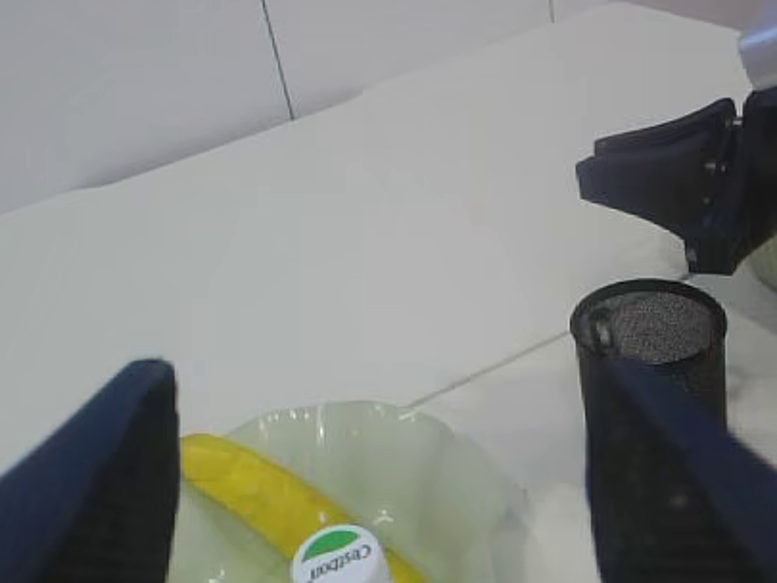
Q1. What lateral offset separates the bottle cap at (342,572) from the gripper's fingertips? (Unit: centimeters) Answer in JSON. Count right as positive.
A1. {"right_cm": -1.0}

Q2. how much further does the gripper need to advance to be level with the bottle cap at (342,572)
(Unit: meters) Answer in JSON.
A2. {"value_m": 0.145}

